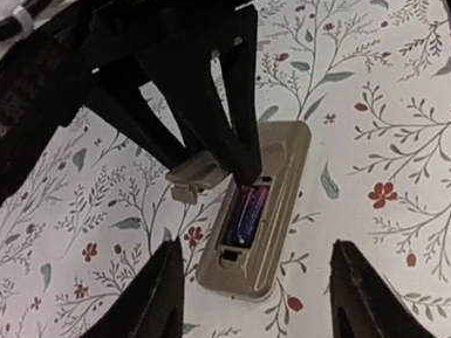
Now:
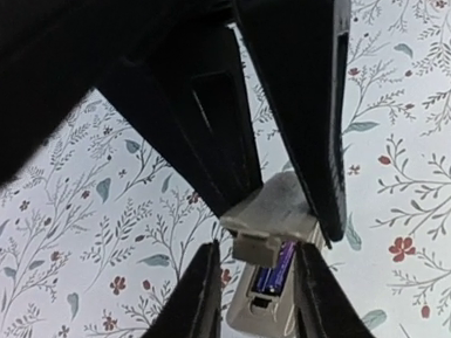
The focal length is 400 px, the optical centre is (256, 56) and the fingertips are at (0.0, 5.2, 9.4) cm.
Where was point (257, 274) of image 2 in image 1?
[226, 227]
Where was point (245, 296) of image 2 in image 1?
[214, 249]
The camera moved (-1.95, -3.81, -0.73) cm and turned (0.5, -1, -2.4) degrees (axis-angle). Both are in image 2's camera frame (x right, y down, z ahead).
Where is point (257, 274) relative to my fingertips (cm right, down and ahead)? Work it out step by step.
In image 1: (226, 227)
Lens distortion: too large to triangulate
Depth ≈ 23.9 cm
Right of the camera ≈ 0.0 cm
Down from the camera ≈ 14.5 cm
From the fingertips = (right, down, depth) - fingertips = (0.0, 14.5, 23.9) - (0.0, 5.2, 9.4) = (0.0, 9.3, 14.5) cm
Is that point where the fingertips would close? no
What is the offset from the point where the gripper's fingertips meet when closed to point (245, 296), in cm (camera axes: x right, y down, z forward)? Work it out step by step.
In image 1: (214, 249)
Lens distortion: too large to triangulate
Depth ≈ 22.6 cm
Right of the camera ≈ -0.7 cm
Down from the camera ≈ 15.5 cm
From the fingertips = (right, down, depth) - fingertips = (-0.7, 15.5, 22.6) - (0.0, 5.2, 9.4) = (-0.7, 10.3, 13.2) cm
Is that point where the fingertips would close? no
